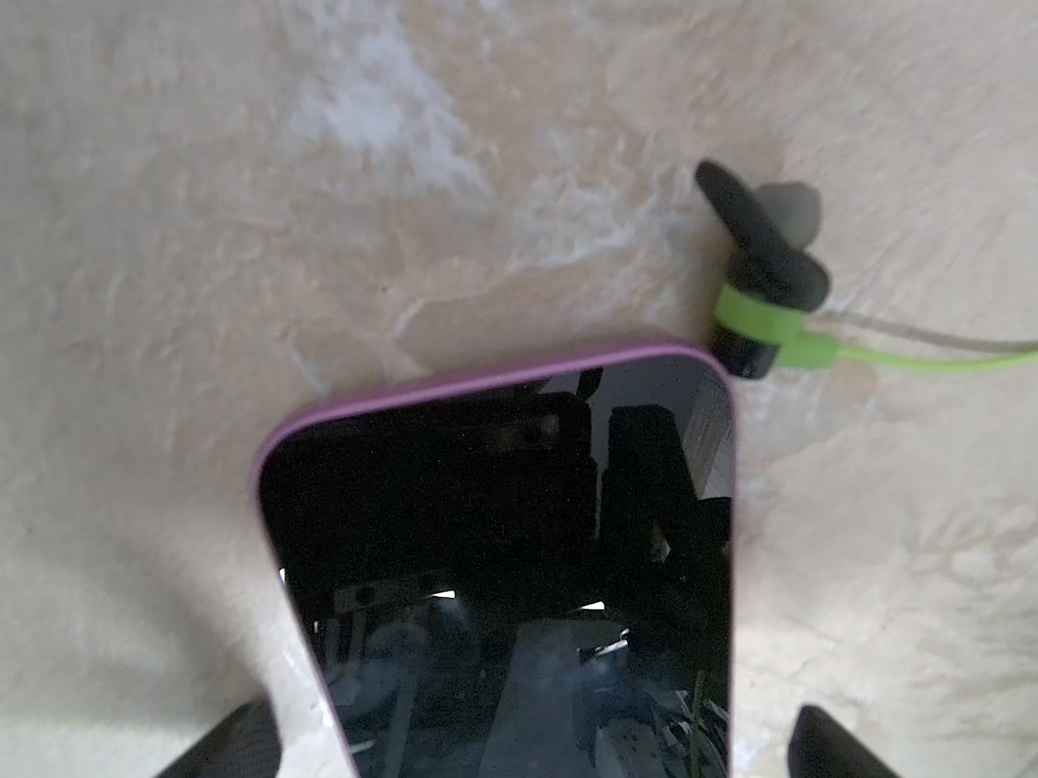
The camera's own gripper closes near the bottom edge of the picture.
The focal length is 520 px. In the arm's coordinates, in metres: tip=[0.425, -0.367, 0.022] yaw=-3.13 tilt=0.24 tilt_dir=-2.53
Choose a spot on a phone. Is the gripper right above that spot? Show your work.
Phone: pixel (510, 597)
Going straight down, the gripper lands at: (540, 731)
Error right in the picture ≈ -0.005 m
Error up in the picture ≈ 0.030 m
Picture right, in the arm's axes = (cos(yaw), sin(yaw)) = (cos(-3.13), sin(-3.13)) = (-1.000, -0.012)
Picture up, in the arm's axes = (-sin(yaw), cos(yaw)) = (0.012, -1.000)
Move = error right × picture right + error up × picture up = -0.005 × (-1.000, -0.012) + 0.030 × (0.012, -1.000) = (0.005, -0.030) m
Target = tip + move = (0.425, -0.367) + (0.005, -0.030) = (0.430, -0.397) m
Length of the move = √(0.005² + (-0.030)²) = 0.030 m
Lined up (within 0.02 m)? 0.030 ≥ 0.02, so no
